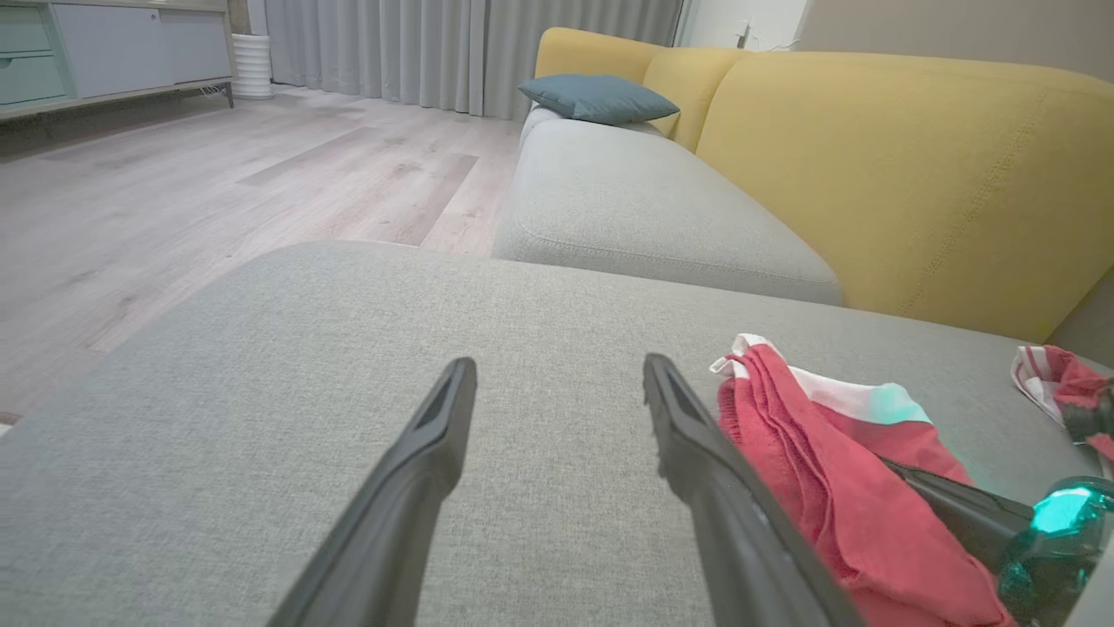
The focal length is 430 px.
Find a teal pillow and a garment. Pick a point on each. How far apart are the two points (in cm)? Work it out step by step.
Teal pillow: pixel (601, 98), depth ≈ 156.4 cm
Garment: pixel (814, 425), depth ≈ 20.0 cm
Difference in the image plane ≈ 90.9 cm
Depth difference = 156.4 - 20.0 = 136.4 cm
Distance = √(difference in the image plane² + depth difference²) = √(90.9² + 136.4²) = 163.9 cm
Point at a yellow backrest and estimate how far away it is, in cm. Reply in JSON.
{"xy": [929, 162], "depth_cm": 59.6}
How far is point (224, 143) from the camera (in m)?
1.82
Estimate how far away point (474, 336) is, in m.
0.31
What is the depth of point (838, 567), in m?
0.16
